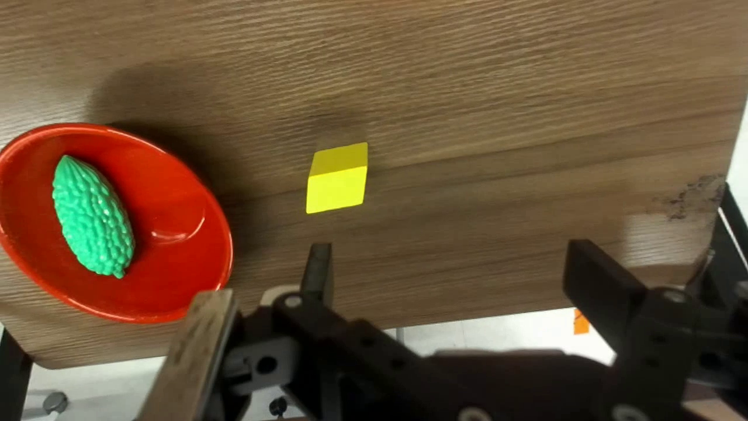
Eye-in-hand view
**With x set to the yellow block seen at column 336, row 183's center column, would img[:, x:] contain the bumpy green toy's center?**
no

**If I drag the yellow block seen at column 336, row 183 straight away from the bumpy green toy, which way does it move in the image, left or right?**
right

